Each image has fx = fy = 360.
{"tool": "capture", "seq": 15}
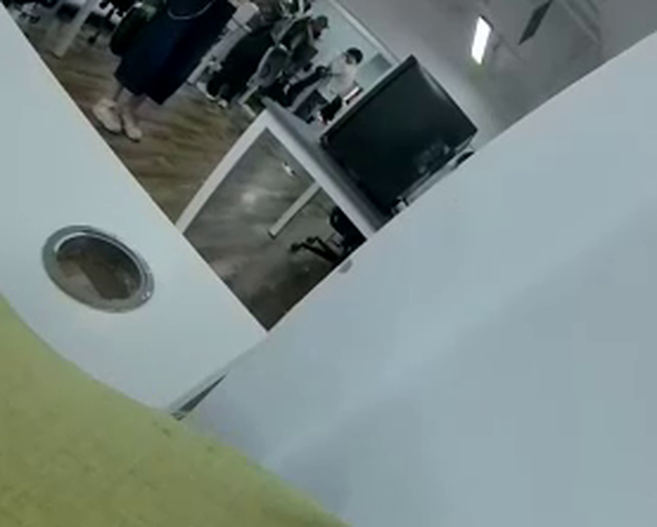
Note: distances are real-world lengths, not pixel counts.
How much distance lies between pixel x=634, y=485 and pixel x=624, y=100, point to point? 57.9 cm
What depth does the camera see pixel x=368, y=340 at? 61.0 cm
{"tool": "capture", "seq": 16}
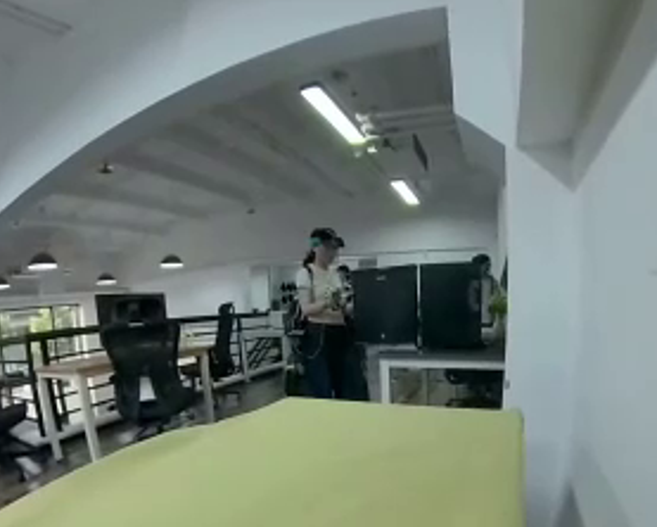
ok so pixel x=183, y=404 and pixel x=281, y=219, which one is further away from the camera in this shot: pixel x=281, y=219
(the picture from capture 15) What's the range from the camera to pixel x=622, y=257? 34.7 cm
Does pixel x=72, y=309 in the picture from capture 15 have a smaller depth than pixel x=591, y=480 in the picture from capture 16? yes
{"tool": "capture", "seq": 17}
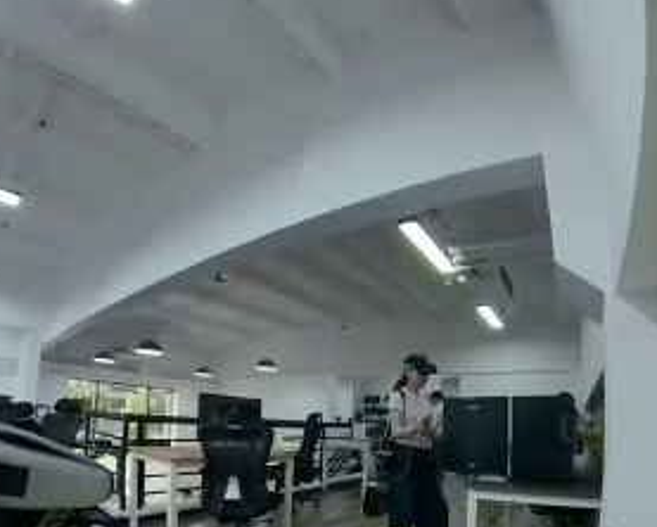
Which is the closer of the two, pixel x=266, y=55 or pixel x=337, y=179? pixel x=337, y=179
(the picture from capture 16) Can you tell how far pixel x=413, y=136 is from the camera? 425.5 cm
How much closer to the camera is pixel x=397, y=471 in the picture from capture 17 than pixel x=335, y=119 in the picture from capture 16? 163.3 cm
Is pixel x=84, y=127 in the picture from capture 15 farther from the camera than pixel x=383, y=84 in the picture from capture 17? no
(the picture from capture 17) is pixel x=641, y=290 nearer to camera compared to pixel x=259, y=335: yes
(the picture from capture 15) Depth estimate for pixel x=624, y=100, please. 45.8 cm
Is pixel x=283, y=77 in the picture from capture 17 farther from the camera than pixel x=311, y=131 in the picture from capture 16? no
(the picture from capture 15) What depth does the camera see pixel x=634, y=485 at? 12.2 cm
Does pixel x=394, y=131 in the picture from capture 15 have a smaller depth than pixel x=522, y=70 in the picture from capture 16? no
